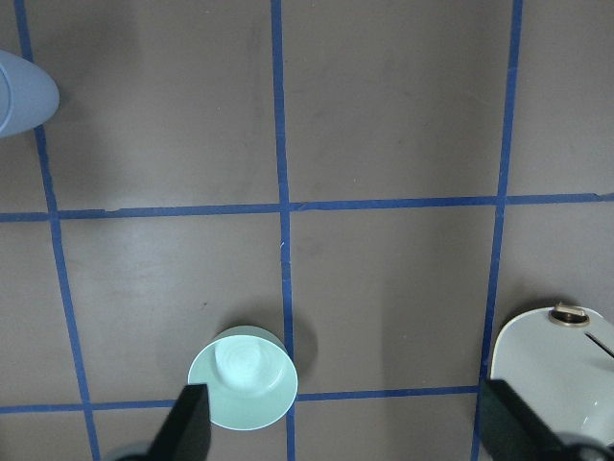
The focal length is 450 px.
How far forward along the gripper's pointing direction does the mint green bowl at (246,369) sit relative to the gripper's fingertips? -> 35.1 cm
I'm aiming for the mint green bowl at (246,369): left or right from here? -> Left
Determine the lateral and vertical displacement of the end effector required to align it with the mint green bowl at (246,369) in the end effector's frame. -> Left 8.7 cm; down 14.5 cm
